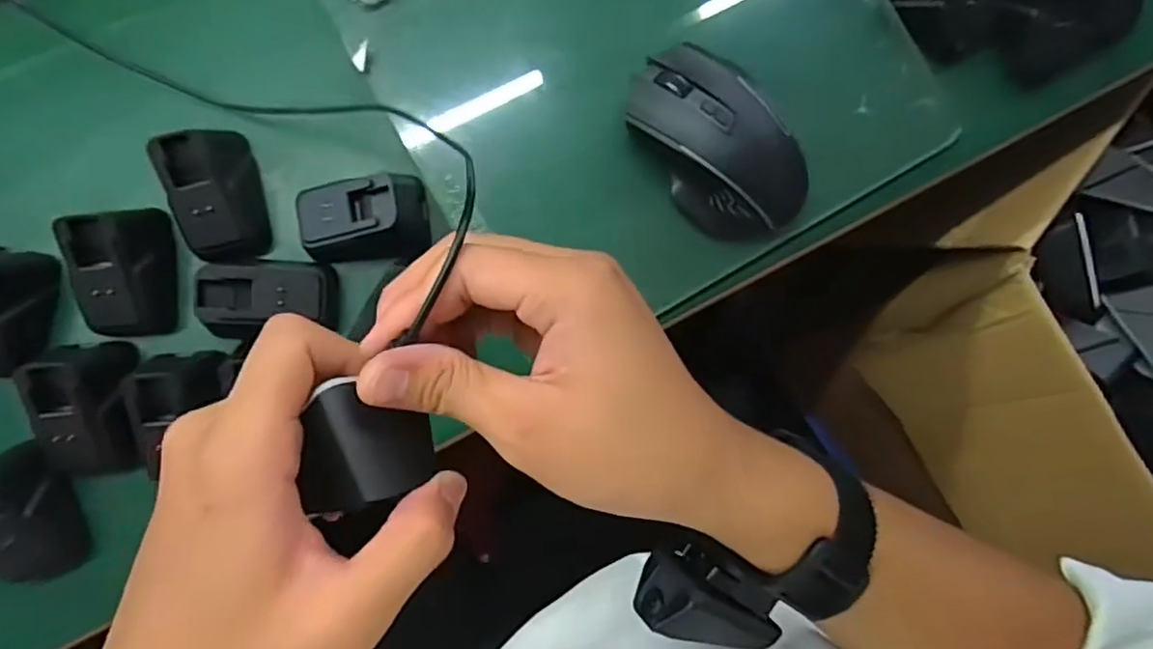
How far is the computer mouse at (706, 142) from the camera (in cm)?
35.6
